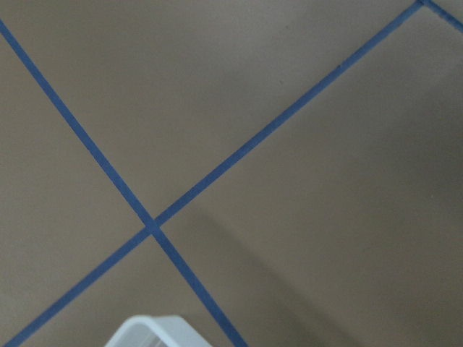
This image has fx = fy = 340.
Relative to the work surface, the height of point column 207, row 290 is zero centimetres.
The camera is thirty-four centimetres above the work surface.
